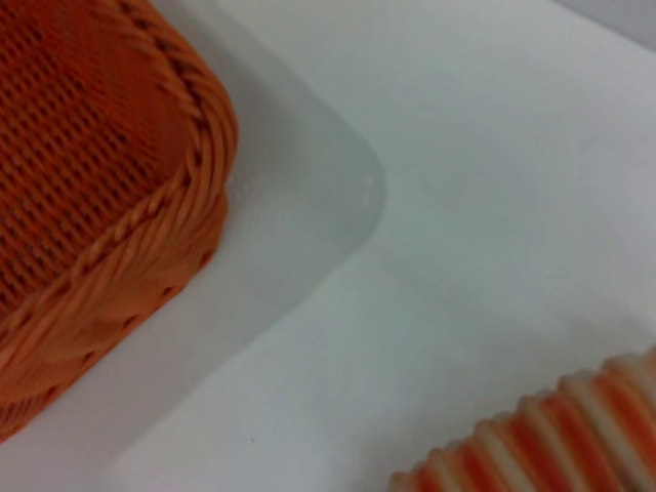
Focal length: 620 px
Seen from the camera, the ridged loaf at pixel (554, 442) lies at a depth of 20 cm.
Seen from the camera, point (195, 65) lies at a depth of 19 cm.
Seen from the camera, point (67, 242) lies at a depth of 27 cm.
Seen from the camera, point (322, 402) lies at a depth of 24 cm.
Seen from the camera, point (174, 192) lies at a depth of 18 cm.
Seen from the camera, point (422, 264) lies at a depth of 25 cm.
